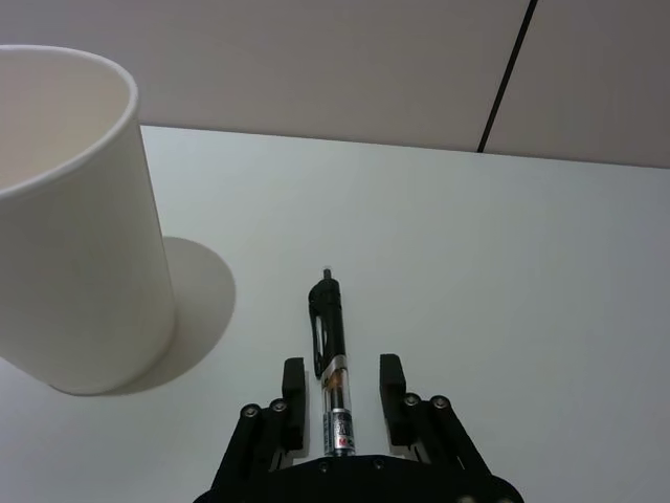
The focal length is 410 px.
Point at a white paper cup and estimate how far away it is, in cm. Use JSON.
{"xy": [63, 232], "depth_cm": 11.3}
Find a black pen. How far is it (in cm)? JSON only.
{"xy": [332, 335], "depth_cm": 19.9}
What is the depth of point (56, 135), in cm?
16.5
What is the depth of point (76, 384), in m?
0.176
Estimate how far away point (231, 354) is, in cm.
20.7
